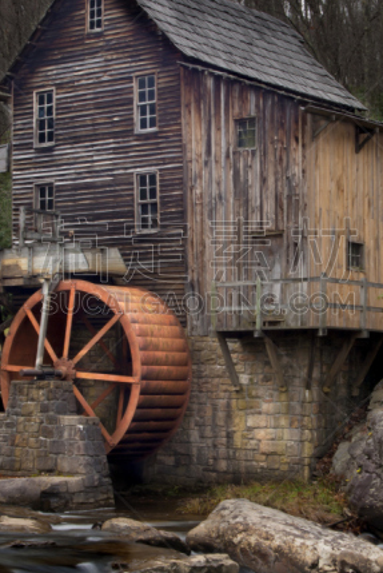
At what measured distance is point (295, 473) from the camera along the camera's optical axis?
1546cm

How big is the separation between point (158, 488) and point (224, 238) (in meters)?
4.49

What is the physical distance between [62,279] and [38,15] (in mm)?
14795

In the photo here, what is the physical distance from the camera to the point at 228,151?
17.4 metres

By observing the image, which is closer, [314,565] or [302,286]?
[314,565]

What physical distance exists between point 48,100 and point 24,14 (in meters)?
11.3

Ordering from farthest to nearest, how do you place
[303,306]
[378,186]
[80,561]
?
[378,186], [303,306], [80,561]

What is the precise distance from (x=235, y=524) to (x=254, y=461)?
14.5 feet

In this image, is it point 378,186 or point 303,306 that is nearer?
point 303,306

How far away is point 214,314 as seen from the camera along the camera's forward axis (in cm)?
1681

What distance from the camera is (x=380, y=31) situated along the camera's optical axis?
27.9m

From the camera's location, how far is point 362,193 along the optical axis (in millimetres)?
17474

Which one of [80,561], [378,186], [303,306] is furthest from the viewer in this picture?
[378,186]

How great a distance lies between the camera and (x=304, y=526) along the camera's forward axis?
1174 cm

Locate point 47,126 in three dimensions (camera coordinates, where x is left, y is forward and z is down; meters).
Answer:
(2.94, 20.09, -3.27)

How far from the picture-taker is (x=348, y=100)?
63.0ft

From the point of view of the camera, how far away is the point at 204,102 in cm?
1773

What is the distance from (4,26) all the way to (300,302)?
61.0 ft

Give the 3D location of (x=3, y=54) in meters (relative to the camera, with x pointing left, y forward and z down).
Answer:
(5.82, 30.37, -7.18)

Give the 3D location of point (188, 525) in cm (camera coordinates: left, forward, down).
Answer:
(4, 1401, 338)

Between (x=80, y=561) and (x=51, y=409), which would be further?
(x=51, y=409)

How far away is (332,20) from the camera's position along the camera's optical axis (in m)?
26.5

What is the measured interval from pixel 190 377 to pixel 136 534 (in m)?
5.02
